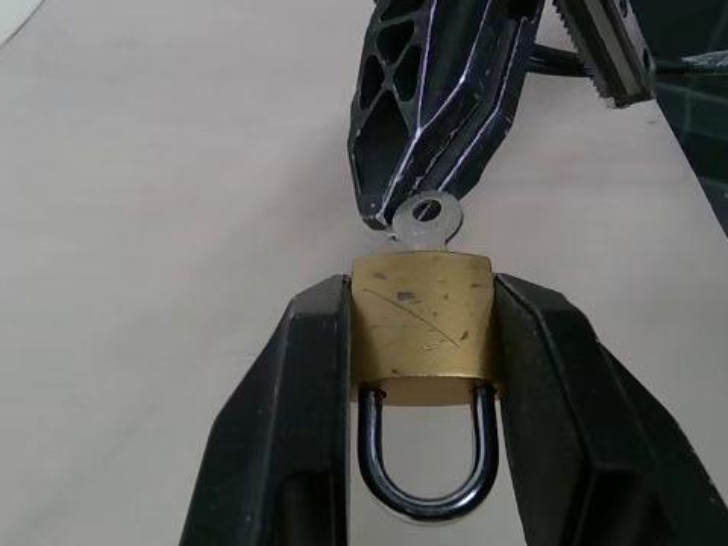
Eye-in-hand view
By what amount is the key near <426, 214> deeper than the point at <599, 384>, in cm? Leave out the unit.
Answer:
4
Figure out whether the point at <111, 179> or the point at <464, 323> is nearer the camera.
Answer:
point at <464, 323>
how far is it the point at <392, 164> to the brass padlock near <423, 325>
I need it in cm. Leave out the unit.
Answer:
3
